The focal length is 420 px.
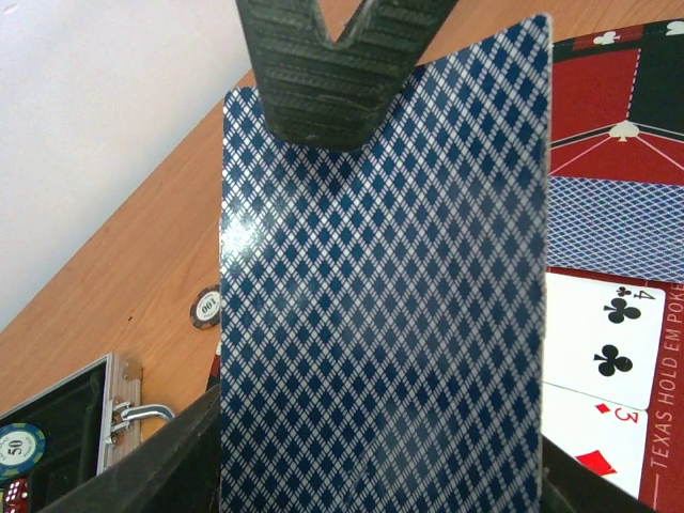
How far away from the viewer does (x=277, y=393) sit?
0.07 meters

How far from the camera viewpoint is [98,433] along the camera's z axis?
28.2 centimetres

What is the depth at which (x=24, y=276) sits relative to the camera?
1.608 feet

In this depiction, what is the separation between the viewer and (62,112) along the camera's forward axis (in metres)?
0.45

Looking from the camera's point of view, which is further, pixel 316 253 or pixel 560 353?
pixel 560 353

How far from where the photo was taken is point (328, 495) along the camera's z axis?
0.233 ft

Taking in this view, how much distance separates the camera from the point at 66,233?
502 millimetres

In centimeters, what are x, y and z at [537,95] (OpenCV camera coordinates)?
(2.9, -2.4, 6.0)

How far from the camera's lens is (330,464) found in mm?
71

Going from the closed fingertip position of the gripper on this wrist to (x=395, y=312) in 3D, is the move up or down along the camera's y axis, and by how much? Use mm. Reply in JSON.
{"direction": "up", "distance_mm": 26}

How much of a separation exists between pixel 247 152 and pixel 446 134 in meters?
0.03

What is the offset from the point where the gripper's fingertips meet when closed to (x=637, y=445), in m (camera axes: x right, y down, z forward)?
(0.127, 0.046, 0.083)

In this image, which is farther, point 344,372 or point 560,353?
point 560,353

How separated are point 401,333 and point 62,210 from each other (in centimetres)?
54.2

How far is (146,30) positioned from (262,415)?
52.7 centimetres

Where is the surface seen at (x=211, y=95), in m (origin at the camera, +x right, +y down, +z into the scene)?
(-0.167, -0.213, 0.546)

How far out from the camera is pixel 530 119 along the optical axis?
6.1 cm

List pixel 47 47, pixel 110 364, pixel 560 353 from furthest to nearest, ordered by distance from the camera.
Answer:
1. pixel 47 47
2. pixel 110 364
3. pixel 560 353

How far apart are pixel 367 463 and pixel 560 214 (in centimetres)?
22.6

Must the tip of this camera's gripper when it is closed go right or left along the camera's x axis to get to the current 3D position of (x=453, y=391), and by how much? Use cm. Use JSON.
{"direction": "right", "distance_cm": 1.6}

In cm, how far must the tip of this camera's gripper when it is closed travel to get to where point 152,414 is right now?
24.9

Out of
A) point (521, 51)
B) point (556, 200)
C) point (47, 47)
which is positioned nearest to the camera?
point (521, 51)

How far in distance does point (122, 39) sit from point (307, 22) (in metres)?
0.51

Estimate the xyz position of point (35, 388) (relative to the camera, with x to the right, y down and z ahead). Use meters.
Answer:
(-0.290, 0.125, 0.395)

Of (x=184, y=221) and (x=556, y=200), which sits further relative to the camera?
(x=184, y=221)

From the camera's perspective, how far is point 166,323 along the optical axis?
0.36m

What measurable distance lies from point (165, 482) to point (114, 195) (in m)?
0.54
